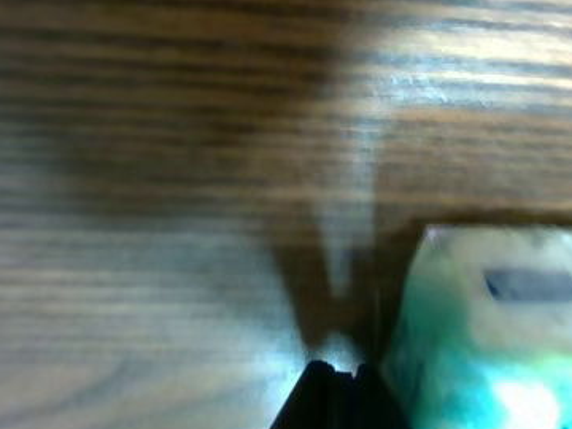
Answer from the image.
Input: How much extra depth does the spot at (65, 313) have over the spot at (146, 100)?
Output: 25 mm
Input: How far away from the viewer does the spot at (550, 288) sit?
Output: 66 mm
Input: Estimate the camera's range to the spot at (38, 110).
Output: 65 mm
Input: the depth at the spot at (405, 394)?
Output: 77 mm
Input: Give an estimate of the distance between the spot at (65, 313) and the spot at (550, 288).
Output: 75 mm
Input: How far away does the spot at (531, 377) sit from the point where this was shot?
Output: 60 mm
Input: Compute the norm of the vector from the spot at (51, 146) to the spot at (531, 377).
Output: 66 mm
